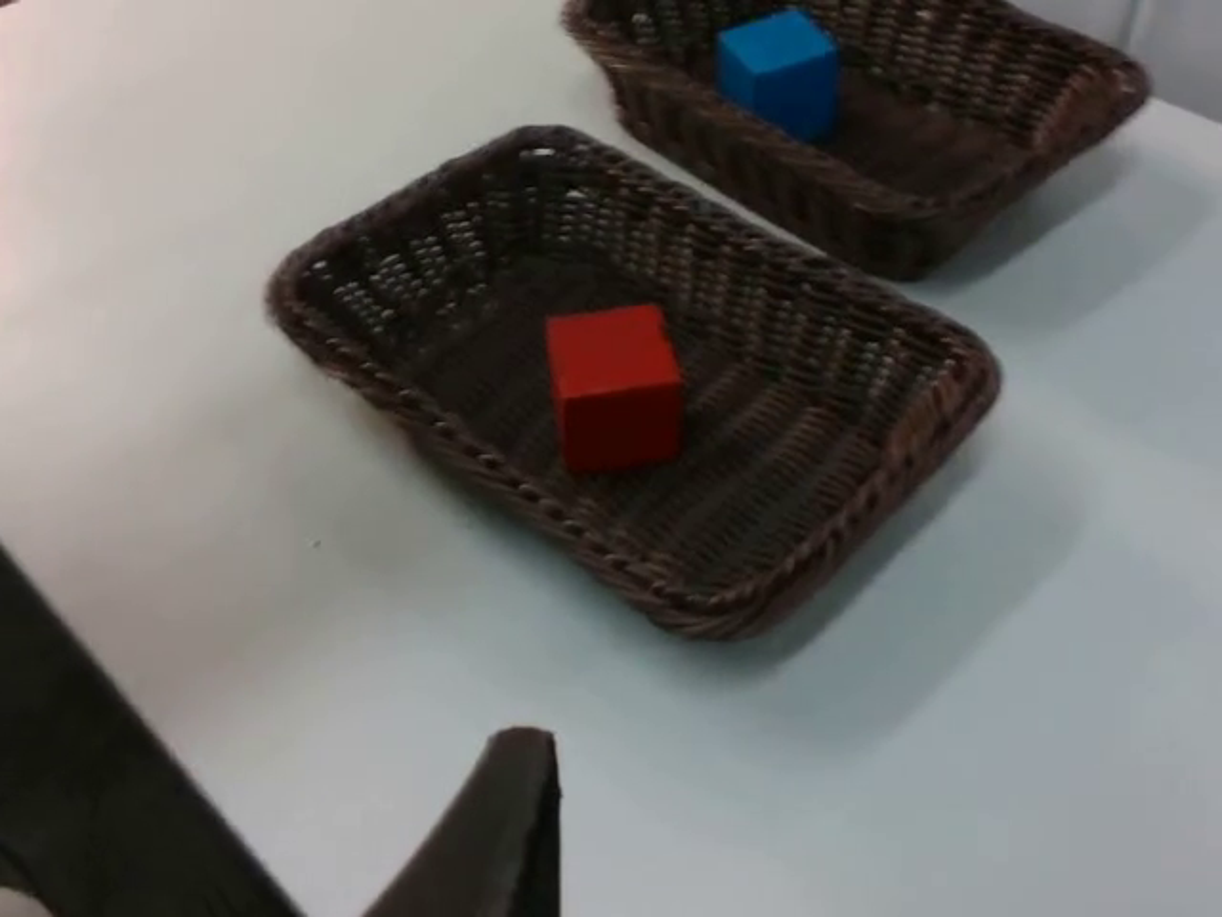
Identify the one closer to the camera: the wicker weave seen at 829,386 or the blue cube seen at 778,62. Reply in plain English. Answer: Of the wicker weave seen at 829,386 and the blue cube seen at 778,62, the camera is closer to the wicker weave.
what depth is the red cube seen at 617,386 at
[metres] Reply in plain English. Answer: In camera coordinates, the red cube seen at 617,386 has a depth of 0.476 m.
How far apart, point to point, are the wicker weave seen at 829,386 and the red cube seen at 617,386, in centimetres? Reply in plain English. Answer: As the crow flies, the wicker weave seen at 829,386 to the red cube seen at 617,386 is 11.1 cm.
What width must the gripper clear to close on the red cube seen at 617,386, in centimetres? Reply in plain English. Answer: The span of the red cube seen at 617,386 from edge to edge is 5.2 cm.
